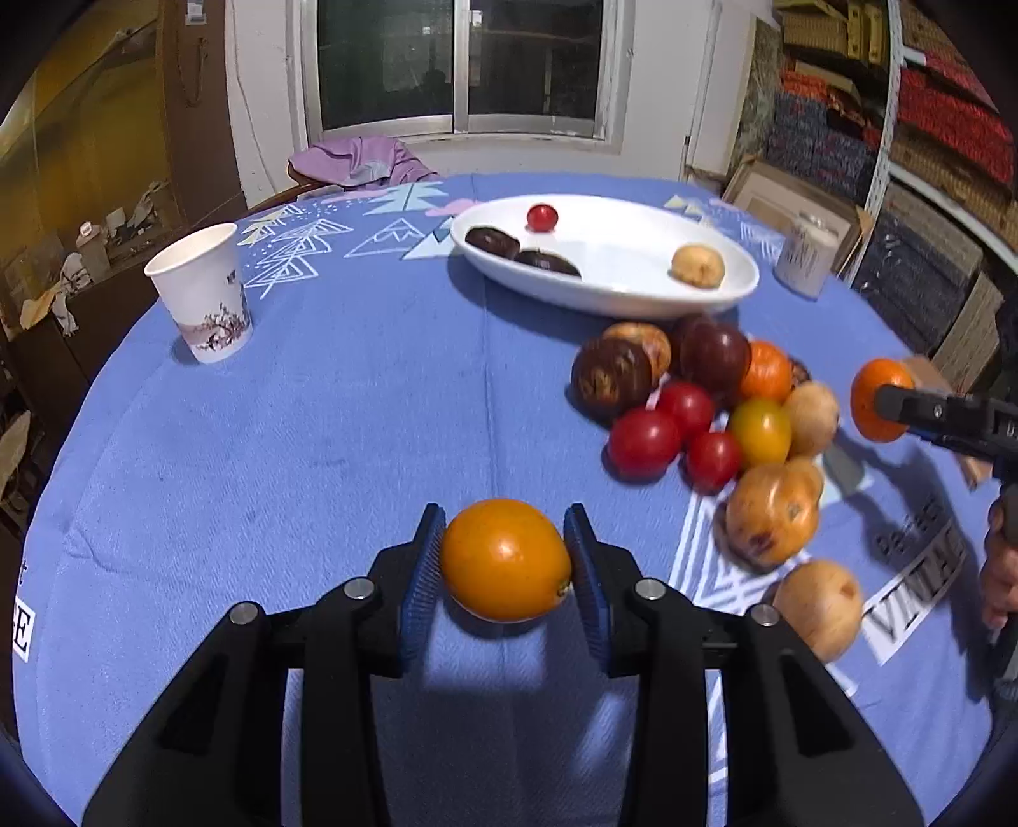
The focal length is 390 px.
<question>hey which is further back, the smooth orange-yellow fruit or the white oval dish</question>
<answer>the white oval dish</answer>
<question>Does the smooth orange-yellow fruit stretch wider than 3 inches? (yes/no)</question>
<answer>no</answer>
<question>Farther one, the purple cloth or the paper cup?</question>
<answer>the purple cloth</answer>
